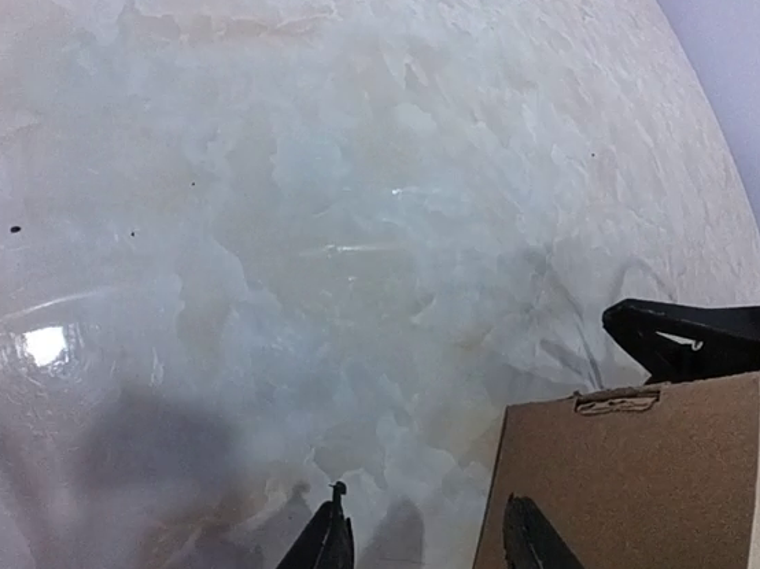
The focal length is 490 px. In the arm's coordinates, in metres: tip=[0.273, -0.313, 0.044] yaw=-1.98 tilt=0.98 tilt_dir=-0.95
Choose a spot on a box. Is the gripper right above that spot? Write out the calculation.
Box: at (668, 484)
Where the gripper would land: (343, 501)
Offset right in the picture ≈ 0.052 m
Offset up in the picture ≈ 0.001 m
Picture right, in the arm's axes = (cos(yaw), sin(yaw)) = (cos(-1.98), sin(-1.98)) = (-0.398, -0.917)
Picture up, in the arm's axes = (-sin(yaw), cos(yaw)) = (0.917, -0.398)
Move = offset right * picture right + offset up * picture up = 0.052 * (-0.398, -0.917) + 0.001 * (0.917, -0.398) = (-0.020, -0.048) m
Goal = tip + move = (0.273, -0.313) + (-0.020, -0.048) = (0.253, -0.361) m
Length of the move = sqrt((-0.020)^2 + (-0.048)^2) = 0.052 m
Lined up (within 0.02 m)? 0.052 >= 0.02, so no
